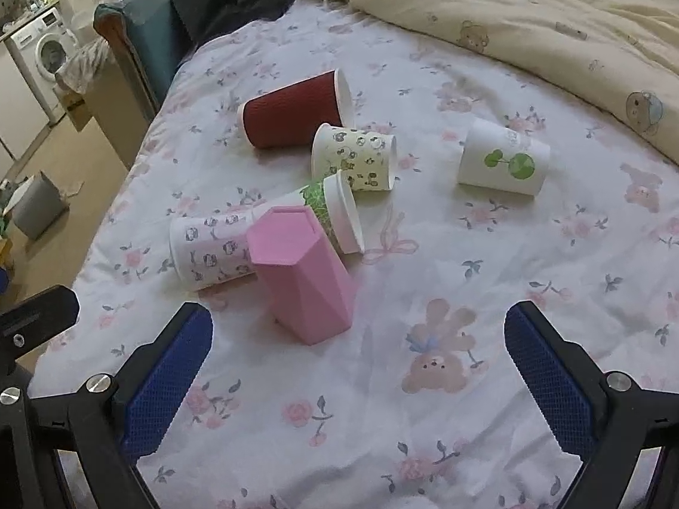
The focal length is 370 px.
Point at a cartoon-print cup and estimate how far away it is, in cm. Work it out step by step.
Pixel: (364, 156)
Opposite edges: (312, 152), (396, 167)
Span in the image = √((396 - 312)² + (167 - 152)²) = 85 px
Physical span ≈ 7.9 cm
Depth = focal length × physical span / span in the image = 370 × 7.9 / 85 = 34.4 cm
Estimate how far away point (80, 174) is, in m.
1.41
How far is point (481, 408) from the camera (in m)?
0.20
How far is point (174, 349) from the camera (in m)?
0.08
